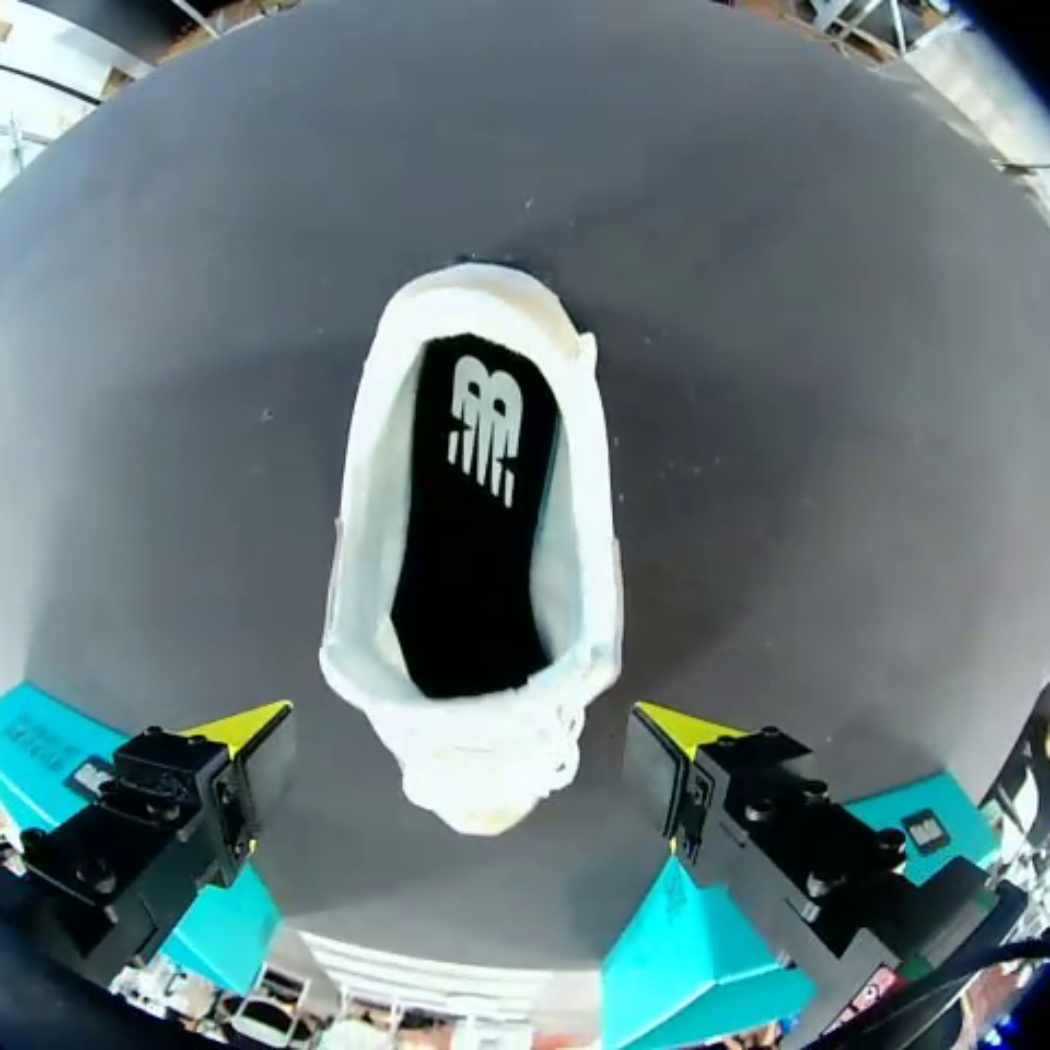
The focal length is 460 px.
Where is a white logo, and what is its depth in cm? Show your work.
Position in the image: (484, 399)
Edges: (463, 429), (519, 434)
Size in the image = √((519 − 463)² + (434 − 429)²) = 56 px
Real size ≈ 2.3 cm
Depth = focal length × real size ÷ size in the image = 460 × 2.3 ÷ 56 = 18.9 cm
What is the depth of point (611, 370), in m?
0.207
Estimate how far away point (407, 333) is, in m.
0.117
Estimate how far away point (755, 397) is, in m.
0.198
